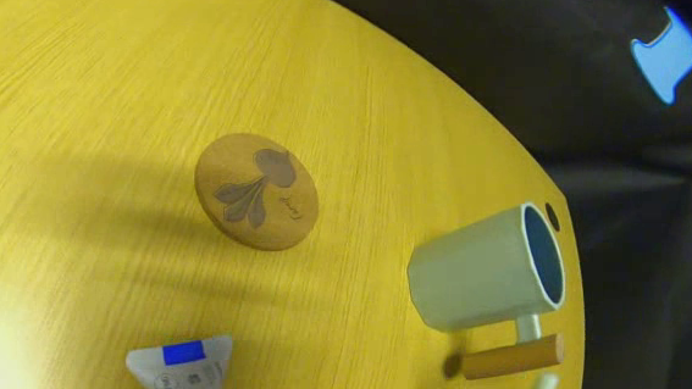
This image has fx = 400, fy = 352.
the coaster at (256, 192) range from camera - 0.246 meters
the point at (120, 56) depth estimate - 0.241 meters
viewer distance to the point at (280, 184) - 0.264 meters
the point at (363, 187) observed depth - 0.327 meters
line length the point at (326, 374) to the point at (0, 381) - 0.189 meters
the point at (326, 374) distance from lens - 0.221 meters
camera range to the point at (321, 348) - 0.229 meters
